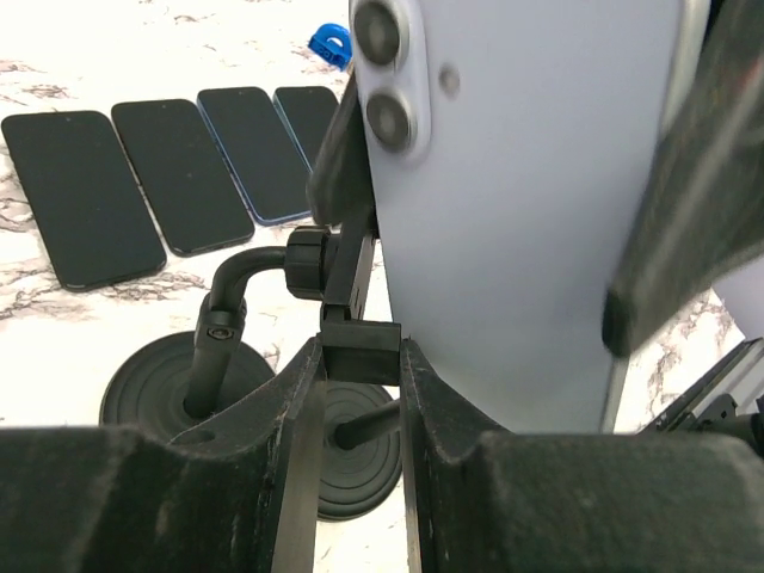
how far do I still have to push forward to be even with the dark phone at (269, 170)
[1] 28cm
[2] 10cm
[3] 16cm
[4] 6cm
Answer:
[1] 28cm
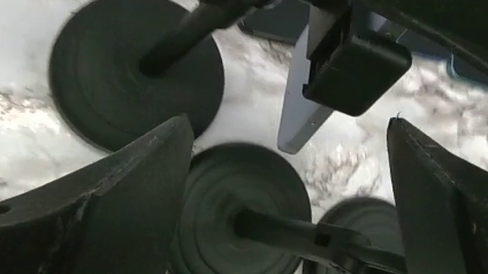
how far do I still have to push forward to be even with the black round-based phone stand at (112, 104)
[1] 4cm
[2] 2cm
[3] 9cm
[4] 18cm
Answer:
[3] 9cm
